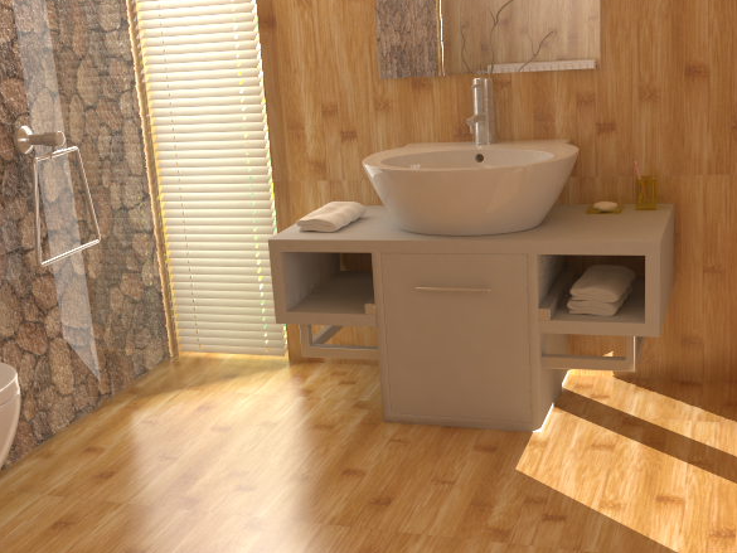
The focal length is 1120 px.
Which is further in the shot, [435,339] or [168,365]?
[168,365]

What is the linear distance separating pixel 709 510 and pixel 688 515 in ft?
0.20

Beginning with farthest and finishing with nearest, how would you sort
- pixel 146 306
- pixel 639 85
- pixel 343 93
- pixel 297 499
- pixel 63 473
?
1. pixel 146 306
2. pixel 343 93
3. pixel 639 85
4. pixel 63 473
5. pixel 297 499

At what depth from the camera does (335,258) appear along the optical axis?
3812 millimetres

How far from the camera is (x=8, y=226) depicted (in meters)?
3.19

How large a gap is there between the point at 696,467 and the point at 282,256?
132 centimetres

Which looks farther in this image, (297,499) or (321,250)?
(321,250)

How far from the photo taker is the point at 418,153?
3478 millimetres

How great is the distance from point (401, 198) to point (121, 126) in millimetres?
1111

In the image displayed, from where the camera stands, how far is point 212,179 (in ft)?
12.9

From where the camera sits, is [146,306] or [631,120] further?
[146,306]

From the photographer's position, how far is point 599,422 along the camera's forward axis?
3.30 m

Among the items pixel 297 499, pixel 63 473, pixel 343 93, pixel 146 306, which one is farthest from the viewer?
pixel 146 306

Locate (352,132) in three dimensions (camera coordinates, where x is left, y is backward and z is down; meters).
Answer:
(0.06, -3.72, -0.47)

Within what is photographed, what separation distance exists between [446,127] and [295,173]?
0.55 metres

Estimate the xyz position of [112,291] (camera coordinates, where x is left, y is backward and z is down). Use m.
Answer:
(0.86, -3.73, 0.05)

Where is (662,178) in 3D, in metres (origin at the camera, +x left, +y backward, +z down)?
(-0.89, -3.44, -0.30)

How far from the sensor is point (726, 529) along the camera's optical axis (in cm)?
263

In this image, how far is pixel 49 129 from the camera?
11.1 feet

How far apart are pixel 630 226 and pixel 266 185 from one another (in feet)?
4.27

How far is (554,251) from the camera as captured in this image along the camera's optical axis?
10.2 feet

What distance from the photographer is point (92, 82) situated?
360 cm

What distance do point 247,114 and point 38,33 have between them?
79 centimetres
